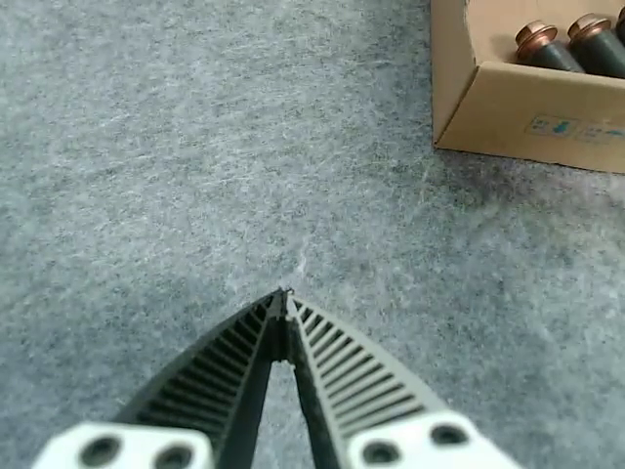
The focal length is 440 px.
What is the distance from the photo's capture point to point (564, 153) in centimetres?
20.0

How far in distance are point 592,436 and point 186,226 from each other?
17.3 cm

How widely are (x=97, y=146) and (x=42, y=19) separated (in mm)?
90

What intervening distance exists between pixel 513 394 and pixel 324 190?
10.8 centimetres

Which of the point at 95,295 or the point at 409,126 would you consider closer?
the point at 95,295

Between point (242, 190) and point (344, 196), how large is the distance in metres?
0.044

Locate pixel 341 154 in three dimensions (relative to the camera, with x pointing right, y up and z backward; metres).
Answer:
(0.013, 0.036, -0.202)

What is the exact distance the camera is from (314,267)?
0.179 meters

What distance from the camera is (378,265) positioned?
0.590ft

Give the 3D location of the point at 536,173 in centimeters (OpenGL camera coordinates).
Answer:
(10.4, 2.7, -20.5)

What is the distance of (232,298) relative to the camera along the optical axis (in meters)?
0.172

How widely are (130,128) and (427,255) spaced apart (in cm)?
14.4

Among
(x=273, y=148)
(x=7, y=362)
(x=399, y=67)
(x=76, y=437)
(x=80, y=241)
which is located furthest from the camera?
(x=399, y=67)

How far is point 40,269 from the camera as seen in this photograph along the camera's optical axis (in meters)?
0.173

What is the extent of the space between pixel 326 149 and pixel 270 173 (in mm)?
29

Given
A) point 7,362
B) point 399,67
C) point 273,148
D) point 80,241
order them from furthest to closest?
point 399,67
point 273,148
point 80,241
point 7,362

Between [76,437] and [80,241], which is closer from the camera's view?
[76,437]

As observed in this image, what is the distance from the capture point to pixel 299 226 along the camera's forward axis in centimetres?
18.6

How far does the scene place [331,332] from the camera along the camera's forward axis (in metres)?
0.109

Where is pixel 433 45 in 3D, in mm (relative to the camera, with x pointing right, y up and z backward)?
(62, 96, -228)

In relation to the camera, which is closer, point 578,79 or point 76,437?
point 76,437

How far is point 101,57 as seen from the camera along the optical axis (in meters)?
0.219

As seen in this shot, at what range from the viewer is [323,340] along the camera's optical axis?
107 mm
